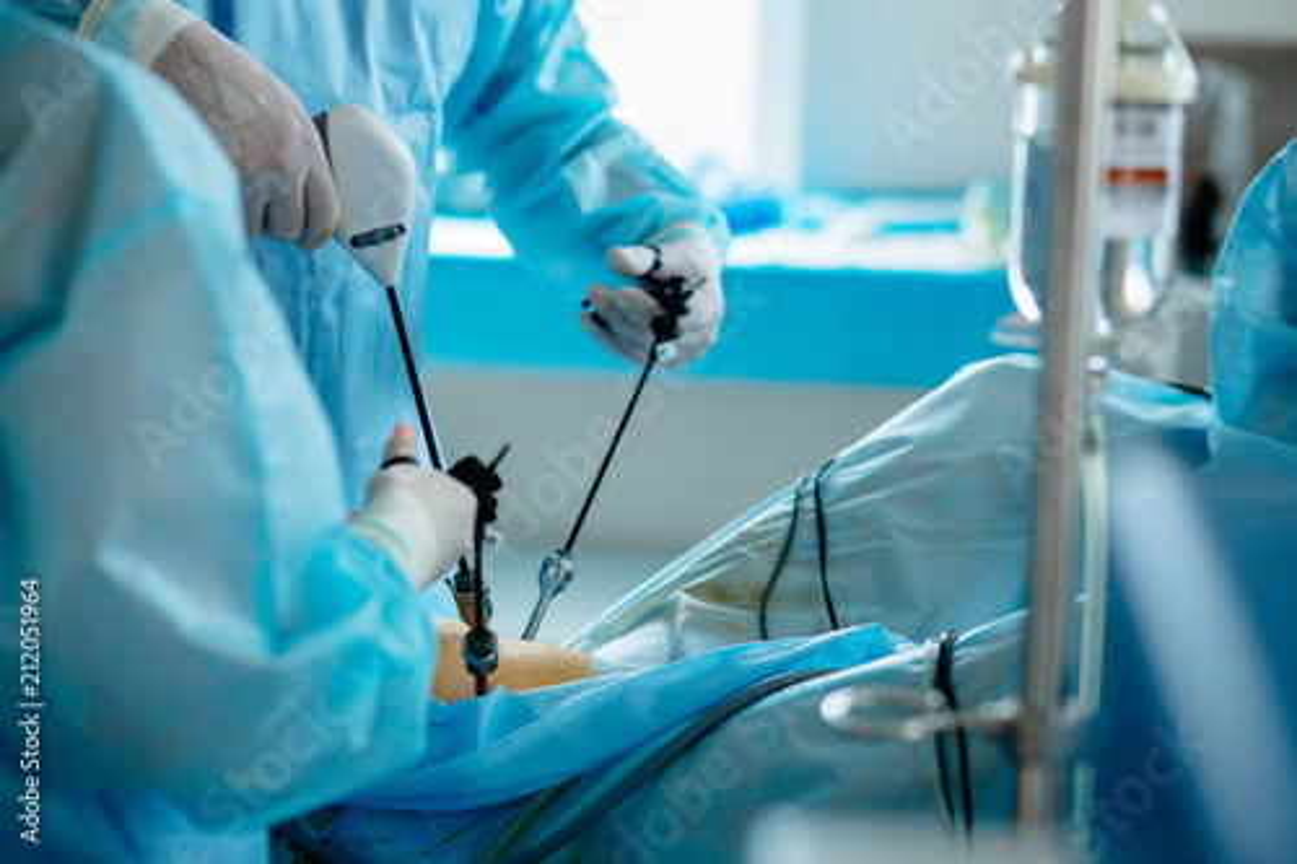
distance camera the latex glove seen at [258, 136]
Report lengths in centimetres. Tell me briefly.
Depth: 113.3 centimeters.
